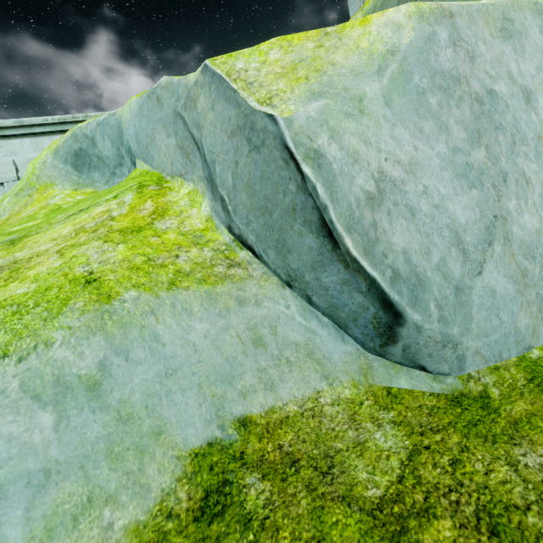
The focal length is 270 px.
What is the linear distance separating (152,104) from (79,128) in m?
2.07

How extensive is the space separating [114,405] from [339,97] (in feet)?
4.72

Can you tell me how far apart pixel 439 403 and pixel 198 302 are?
110 centimetres

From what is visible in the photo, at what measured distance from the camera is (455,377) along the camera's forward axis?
1175mm

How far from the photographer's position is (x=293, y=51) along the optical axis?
143cm

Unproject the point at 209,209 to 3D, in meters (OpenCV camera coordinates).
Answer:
(-0.40, -0.40, 1.78)

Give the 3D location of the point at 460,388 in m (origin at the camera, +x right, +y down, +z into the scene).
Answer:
(0.80, 0.50, 1.16)

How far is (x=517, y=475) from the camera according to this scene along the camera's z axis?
2.75ft

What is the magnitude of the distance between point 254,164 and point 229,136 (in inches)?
10.0

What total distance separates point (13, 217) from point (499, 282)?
4.57m

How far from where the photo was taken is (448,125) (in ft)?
3.82

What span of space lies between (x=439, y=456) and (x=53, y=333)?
1.41m

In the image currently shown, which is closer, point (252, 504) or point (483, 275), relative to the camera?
point (252, 504)

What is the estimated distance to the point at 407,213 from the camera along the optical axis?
1077 millimetres

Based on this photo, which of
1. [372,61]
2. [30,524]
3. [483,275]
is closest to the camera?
[30,524]

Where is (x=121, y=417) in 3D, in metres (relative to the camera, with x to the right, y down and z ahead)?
(-0.52, 0.51, 0.94)

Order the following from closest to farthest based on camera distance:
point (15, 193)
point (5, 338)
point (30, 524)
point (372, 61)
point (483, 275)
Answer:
point (30, 524) → point (5, 338) → point (483, 275) → point (372, 61) → point (15, 193)

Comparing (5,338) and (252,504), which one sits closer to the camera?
(252,504)

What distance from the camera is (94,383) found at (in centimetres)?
93

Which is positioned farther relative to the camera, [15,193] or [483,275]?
[15,193]

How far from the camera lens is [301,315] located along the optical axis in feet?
4.32

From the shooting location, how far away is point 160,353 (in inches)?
41.3

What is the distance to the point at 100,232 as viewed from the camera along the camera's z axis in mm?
1551
